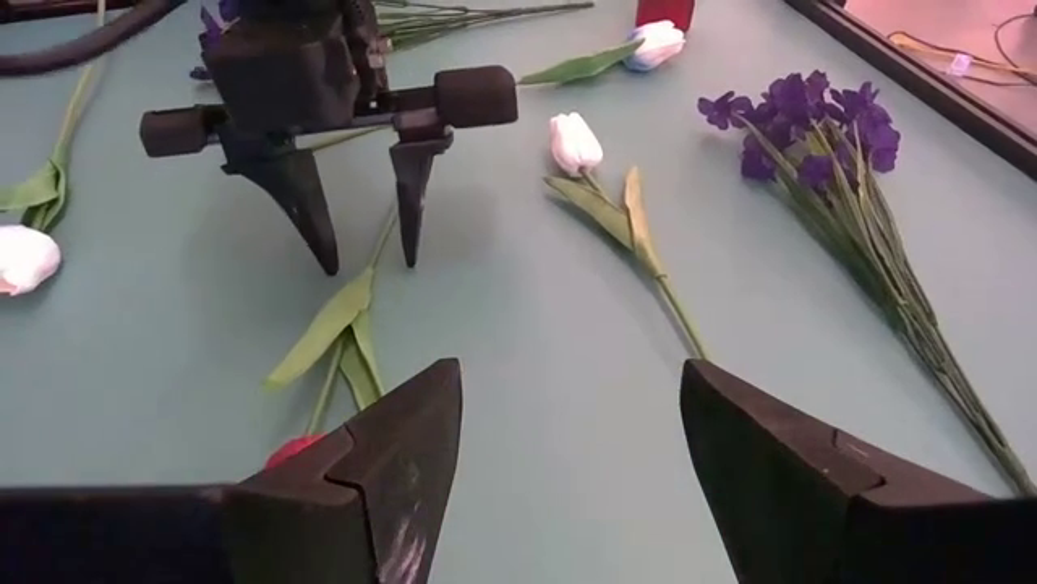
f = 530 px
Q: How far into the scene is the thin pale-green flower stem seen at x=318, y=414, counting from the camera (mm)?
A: 255
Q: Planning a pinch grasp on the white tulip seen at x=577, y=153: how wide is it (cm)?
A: 2.9
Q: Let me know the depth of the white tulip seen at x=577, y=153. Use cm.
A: 33.9
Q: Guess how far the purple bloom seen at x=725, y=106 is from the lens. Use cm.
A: 36.2
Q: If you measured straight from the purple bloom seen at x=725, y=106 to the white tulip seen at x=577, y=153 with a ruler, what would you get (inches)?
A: 4.5
